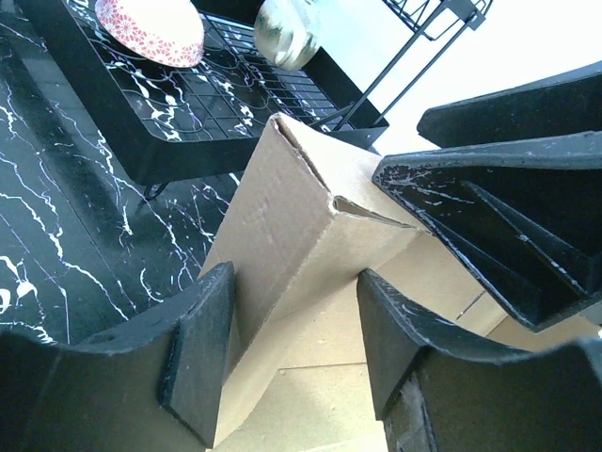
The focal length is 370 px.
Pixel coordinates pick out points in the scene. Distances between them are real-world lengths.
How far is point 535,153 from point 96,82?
0.294 m

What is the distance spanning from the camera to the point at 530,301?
126mm

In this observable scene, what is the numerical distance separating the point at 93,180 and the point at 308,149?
0.234 m

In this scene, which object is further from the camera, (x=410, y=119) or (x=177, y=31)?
(x=410, y=119)

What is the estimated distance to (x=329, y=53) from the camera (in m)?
0.721

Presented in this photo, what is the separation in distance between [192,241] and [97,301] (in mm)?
90

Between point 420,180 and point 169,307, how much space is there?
0.311 feet

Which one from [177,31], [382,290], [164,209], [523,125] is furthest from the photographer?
[177,31]

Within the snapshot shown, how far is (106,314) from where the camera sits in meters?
0.235

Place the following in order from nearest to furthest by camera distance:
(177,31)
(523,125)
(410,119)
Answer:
1. (523,125)
2. (177,31)
3. (410,119)

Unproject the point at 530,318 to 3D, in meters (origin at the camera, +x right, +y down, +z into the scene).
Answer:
(0.077, 0.030, 0.123)

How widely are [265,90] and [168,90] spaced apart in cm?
17.6

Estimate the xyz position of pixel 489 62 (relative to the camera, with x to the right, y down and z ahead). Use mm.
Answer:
(298, -265, 578)

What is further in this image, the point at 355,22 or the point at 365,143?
the point at 355,22

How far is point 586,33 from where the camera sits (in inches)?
19.93

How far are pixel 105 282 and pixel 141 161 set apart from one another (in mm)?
90

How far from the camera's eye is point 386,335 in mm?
103

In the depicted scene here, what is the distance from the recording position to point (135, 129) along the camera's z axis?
259mm

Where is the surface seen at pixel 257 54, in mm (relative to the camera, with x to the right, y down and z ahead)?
(-76, -294, 613)

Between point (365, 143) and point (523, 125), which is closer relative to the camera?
point (523, 125)

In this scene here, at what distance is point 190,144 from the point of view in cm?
27.4

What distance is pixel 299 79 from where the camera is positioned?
25.20 inches

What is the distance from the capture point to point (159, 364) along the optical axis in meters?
0.072
